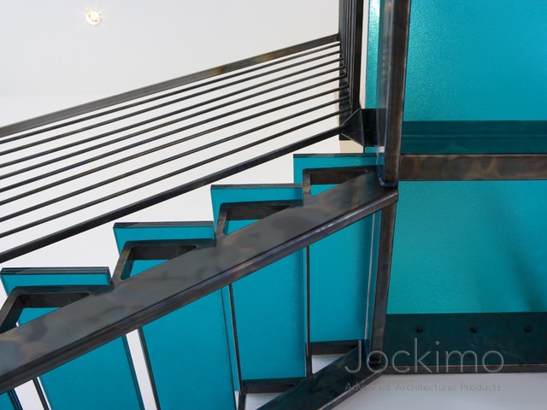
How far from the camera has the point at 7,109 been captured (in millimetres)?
5145

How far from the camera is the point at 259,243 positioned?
2.84 feet

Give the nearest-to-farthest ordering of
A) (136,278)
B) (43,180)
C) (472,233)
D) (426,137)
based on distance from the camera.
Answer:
(136,278) → (426,137) → (472,233) → (43,180)

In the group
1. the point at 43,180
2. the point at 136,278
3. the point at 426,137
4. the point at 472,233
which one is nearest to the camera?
the point at 136,278

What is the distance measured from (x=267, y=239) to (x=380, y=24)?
17.7 inches

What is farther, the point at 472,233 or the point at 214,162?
the point at 214,162

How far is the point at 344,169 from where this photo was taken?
1.05 m

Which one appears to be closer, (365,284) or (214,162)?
(365,284)

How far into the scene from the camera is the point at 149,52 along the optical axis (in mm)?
4848

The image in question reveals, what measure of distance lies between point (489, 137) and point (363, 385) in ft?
2.24

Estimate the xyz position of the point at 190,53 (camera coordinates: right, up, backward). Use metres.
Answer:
(-0.81, 1.48, -4.90)

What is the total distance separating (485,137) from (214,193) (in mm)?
592

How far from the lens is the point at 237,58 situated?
5.07 m

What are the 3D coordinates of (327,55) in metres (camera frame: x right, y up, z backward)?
(0.25, 0.69, -2.33)

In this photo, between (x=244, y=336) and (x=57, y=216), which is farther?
(x=57, y=216)

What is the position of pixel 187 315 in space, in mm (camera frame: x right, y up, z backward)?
(-188, -242, -1102)

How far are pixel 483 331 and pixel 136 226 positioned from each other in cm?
103

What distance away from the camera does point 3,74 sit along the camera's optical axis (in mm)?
5055

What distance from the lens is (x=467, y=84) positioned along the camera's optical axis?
123 centimetres

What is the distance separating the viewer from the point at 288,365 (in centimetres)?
130

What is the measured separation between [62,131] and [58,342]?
4.02 metres

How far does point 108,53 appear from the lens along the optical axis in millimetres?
4797

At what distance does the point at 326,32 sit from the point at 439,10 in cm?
389
